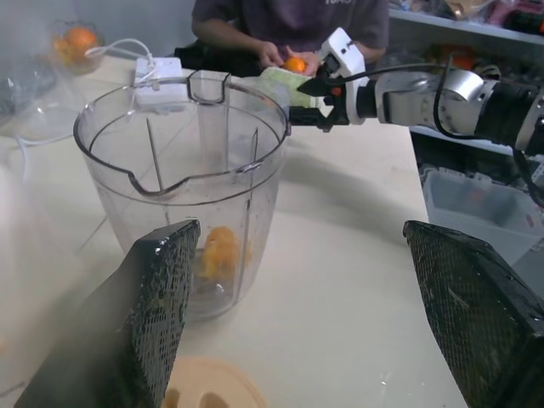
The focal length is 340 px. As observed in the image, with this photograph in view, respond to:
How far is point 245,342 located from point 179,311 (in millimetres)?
223

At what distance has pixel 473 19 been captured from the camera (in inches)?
43.99

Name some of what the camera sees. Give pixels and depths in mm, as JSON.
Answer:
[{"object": "person", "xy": [290, 25], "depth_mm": 864}]

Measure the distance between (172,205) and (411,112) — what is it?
1.043 feet

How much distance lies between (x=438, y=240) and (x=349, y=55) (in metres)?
0.372

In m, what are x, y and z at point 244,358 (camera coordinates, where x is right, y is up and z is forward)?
(-0.024, -0.128, 0.274)

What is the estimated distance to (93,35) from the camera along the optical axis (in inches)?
26.29

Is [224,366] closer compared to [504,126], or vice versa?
[224,366]

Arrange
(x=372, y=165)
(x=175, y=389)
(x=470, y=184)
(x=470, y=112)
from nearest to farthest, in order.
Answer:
1. (x=175, y=389)
2. (x=470, y=112)
3. (x=372, y=165)
4. (x=470, y=184)

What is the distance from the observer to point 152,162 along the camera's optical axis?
265 millimetres

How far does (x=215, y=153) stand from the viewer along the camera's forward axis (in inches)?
11.06

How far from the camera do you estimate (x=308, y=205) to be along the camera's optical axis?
0.422 m

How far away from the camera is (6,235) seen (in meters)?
0.183

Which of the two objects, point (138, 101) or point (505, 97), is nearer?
point (138, 101)

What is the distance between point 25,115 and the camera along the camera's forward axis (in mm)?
477

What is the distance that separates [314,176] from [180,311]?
15.82 inches

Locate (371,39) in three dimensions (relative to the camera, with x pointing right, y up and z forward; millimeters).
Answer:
(257, 432, 886)

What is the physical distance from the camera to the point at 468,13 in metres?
1.080
